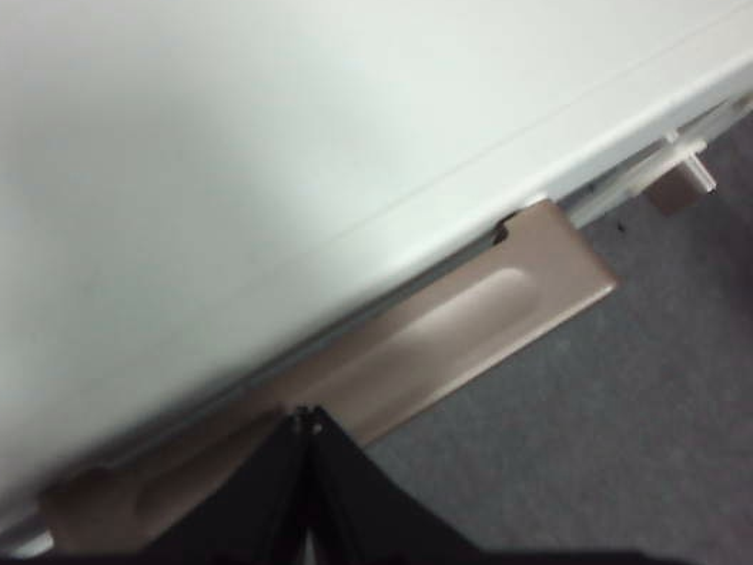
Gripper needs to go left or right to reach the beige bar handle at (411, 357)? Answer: Right
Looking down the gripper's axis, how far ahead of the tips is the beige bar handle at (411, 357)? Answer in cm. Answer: 2.5 centimeters
